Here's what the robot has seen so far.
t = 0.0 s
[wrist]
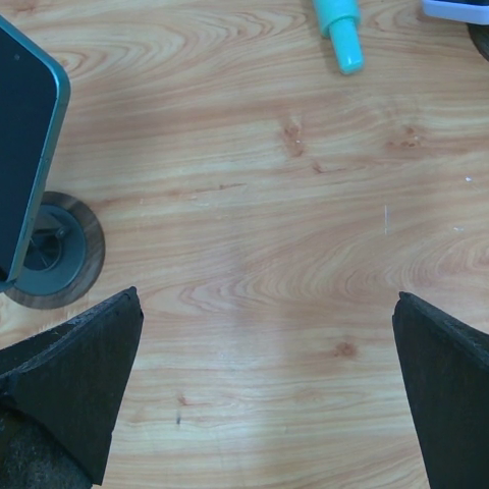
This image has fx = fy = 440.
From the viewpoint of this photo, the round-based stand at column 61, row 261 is 339 mm away.
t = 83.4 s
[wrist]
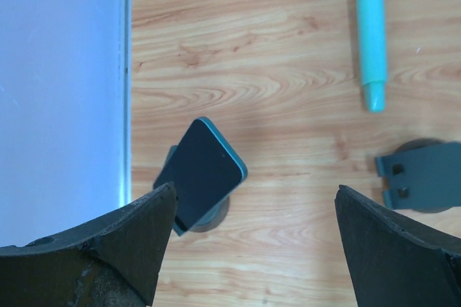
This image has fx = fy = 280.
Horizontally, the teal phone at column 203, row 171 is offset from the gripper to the left.
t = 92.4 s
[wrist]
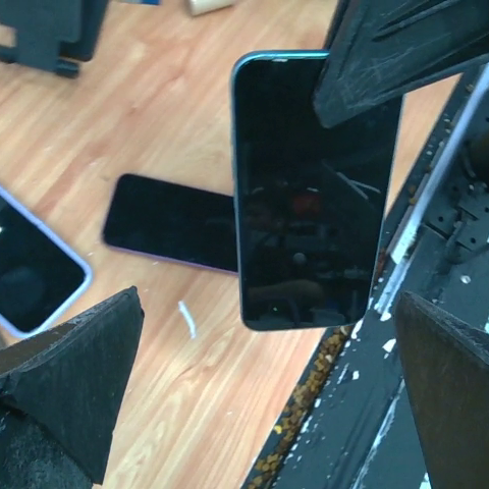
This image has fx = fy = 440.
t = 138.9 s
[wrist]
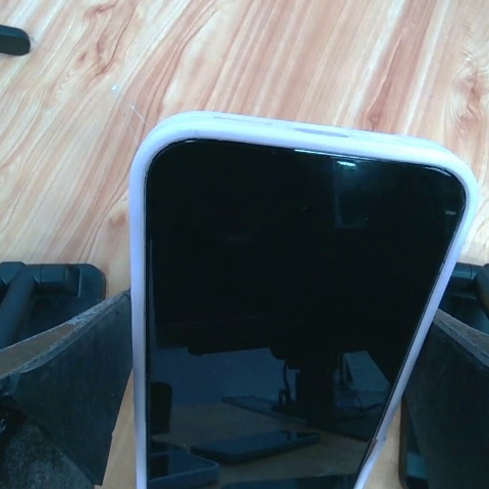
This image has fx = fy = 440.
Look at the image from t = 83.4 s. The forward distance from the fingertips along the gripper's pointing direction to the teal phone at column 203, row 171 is 75 mm.
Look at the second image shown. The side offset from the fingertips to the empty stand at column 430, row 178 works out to 192 mm to the right.
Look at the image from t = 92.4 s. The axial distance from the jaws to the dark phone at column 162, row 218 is 183 mm.
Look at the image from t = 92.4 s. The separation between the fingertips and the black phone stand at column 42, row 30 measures 350 mm.
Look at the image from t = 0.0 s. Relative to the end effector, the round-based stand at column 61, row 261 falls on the left.
